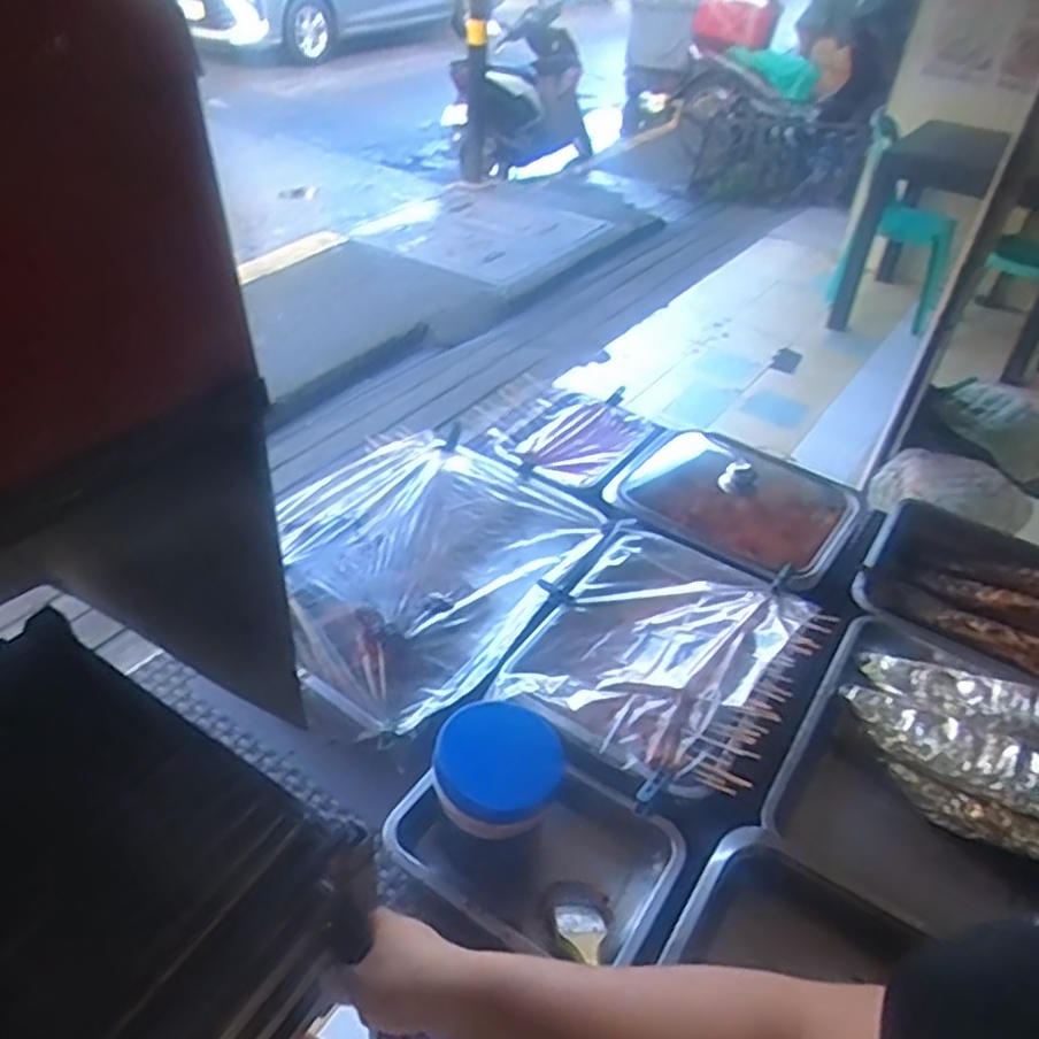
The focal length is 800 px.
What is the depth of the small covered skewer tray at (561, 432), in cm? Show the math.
Edges: (486, 444), (655, 428)
True size: about 28.7 cm
Size in pixels = sqrt((655 - 486)^2 + (444 - 428)^2) = 170 px
Depth = focal length * true size / size in pixels = 800 * 28.7 / 170 = 135.1 cm
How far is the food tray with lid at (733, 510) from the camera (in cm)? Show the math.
Edges: (632, 462), (839, 553)
True size: about 35.7 cm
Size in pixels = sqrt((839 - 632)^2 + (553 - 462)^2) = 226 px
Depth = focal length * true size / size in pixels = 800 * 35.7 / 226 = 126.4 cm
